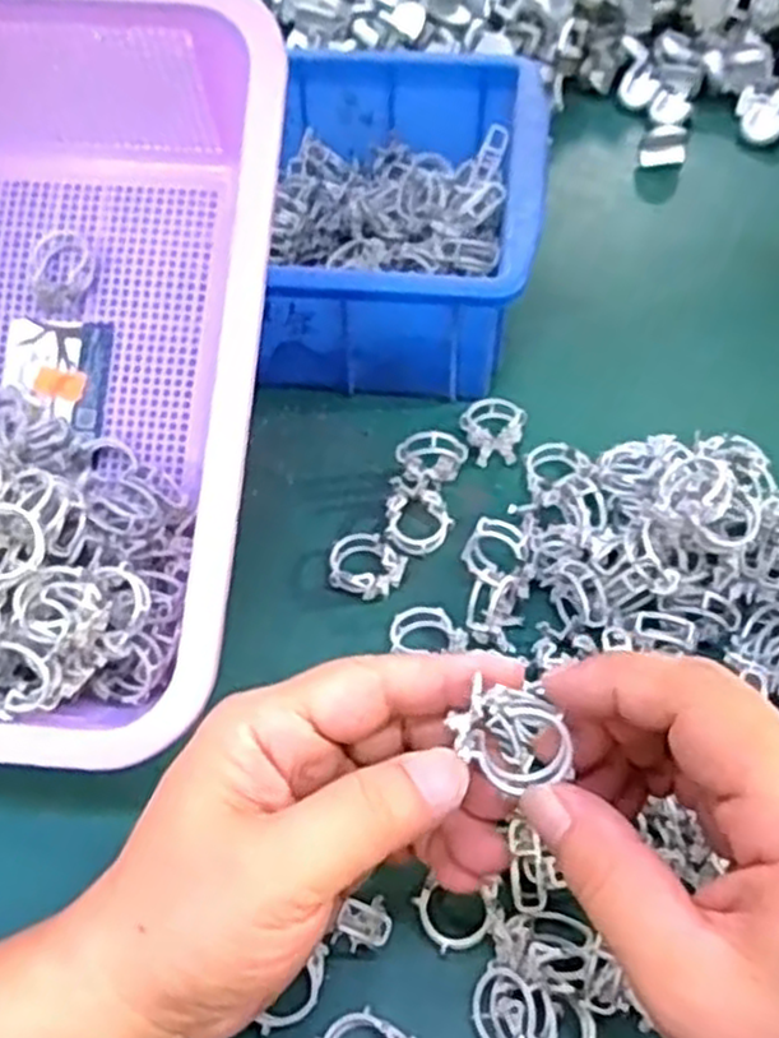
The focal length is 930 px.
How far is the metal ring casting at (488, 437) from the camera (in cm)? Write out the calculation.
Edge pixels: (486, 398), (486, 466)
Physical size: about 3.0 cm
Size in the image = 466 - 398 = 68 px
Distance from the camera = focal length * physical size / size in the image = 930 * 3.0 / 68 = 41.0 cm
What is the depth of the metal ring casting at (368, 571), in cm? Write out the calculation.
Edge pixels: (327, 567), (406, 567)
Physical size: about 3.2 cm
Size in the image = 406 - 327 = 79 px
Distance from the camera = focal length * physical size / size in the image = 930 * 3.2 / 79 = 37.7 cm
